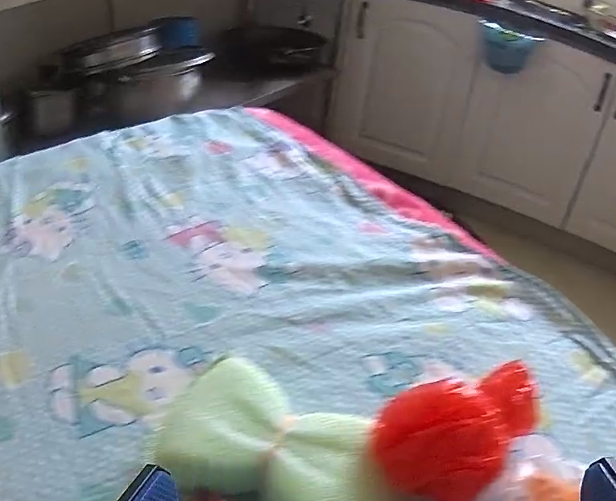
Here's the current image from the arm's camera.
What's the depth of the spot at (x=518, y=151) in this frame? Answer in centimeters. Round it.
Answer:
142 cm.
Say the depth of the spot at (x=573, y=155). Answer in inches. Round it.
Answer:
52 in.
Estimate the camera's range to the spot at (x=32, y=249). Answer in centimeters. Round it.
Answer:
39 cm.
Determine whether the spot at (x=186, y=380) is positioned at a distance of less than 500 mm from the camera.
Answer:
Yes.
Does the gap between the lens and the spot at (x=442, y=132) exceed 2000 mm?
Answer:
No.
